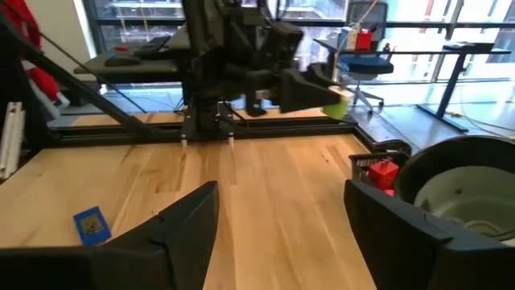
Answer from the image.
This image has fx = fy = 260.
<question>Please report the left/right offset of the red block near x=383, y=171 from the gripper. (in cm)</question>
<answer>18.3 cm to the right</answer>
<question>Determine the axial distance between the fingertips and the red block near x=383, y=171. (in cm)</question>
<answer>28.0 cm</answer>
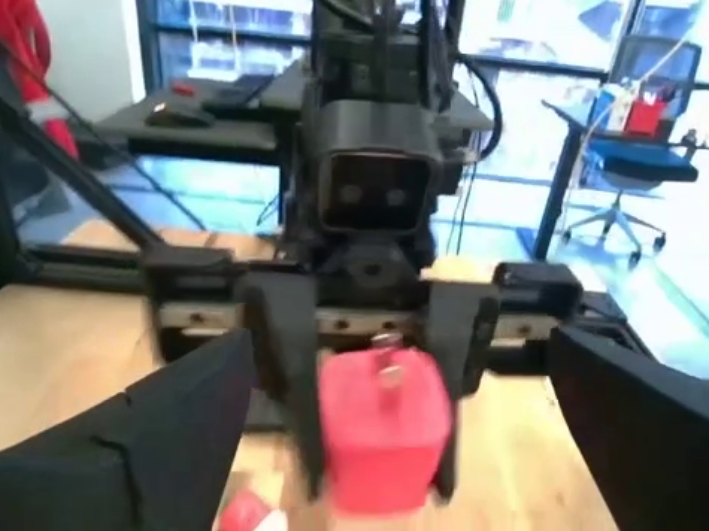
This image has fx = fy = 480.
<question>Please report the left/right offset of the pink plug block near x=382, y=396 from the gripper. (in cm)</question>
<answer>0.6 cm to the left</answer>
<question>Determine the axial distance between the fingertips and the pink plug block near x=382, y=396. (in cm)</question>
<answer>0.6 cm</answer>
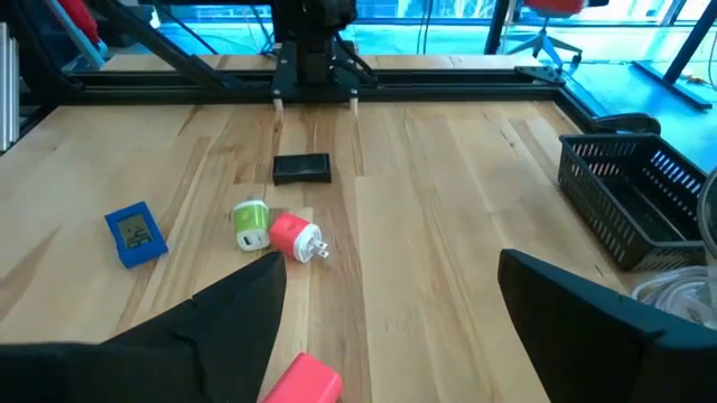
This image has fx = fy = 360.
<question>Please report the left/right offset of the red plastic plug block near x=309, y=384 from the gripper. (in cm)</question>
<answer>4.3 cm to the left</answer>
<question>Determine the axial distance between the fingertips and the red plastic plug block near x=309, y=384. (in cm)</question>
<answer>6.2 cm</answer>
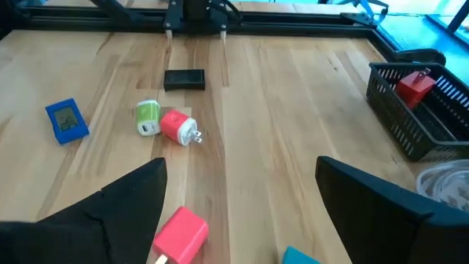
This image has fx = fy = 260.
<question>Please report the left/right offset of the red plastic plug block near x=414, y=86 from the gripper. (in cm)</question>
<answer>23.9 cm to the right</answer>
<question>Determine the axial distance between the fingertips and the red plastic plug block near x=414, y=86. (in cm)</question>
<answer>22.8 cm</answer>
